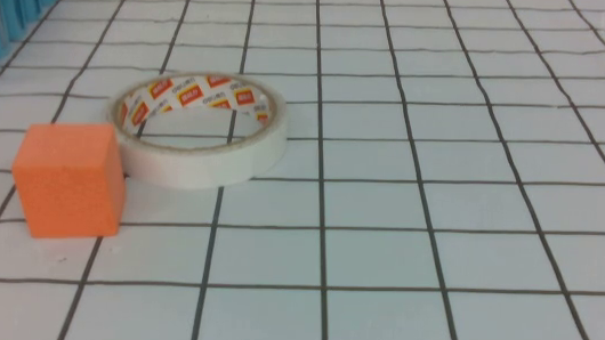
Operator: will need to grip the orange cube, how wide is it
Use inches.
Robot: 1.8 in
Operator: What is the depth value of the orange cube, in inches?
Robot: 10.5 in
